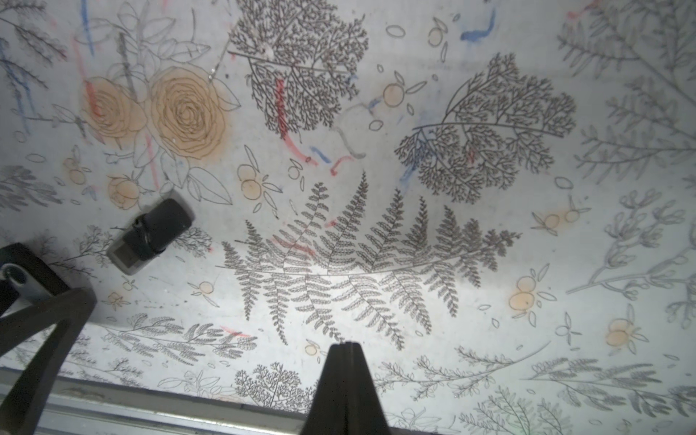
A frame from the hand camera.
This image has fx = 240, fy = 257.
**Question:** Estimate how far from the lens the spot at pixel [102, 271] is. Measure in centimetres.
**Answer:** 15.0

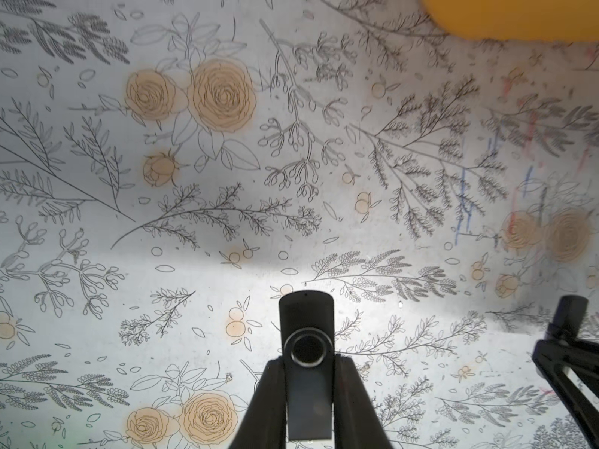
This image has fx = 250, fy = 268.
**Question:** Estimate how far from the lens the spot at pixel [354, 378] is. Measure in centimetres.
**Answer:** 8.0

